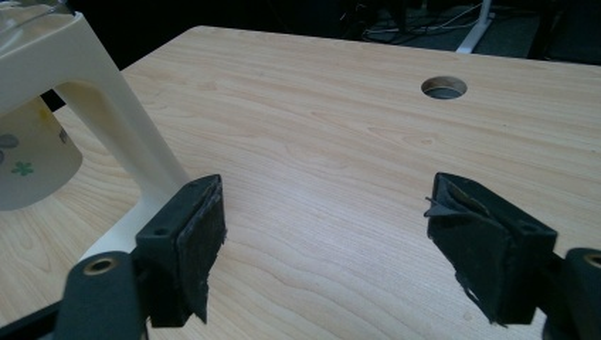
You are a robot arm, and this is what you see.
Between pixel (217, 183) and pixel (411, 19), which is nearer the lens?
pixel (217, 183)
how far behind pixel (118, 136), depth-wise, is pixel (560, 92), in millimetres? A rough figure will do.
115 mm
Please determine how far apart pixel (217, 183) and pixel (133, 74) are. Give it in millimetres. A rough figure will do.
564 mm
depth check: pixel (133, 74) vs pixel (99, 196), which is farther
pixel (133, 74)
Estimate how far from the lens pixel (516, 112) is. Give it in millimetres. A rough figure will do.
315 mm
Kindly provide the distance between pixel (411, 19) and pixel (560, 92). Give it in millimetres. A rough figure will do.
1914 mm
